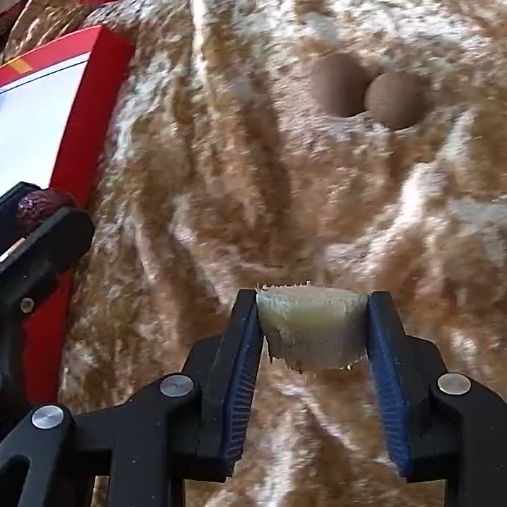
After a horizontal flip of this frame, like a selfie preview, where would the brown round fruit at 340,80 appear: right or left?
left
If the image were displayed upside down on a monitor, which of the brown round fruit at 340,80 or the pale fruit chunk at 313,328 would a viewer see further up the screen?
the pale fruit chunk
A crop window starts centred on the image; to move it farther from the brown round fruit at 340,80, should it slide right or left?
left
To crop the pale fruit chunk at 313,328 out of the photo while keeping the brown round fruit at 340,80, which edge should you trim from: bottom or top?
bottom
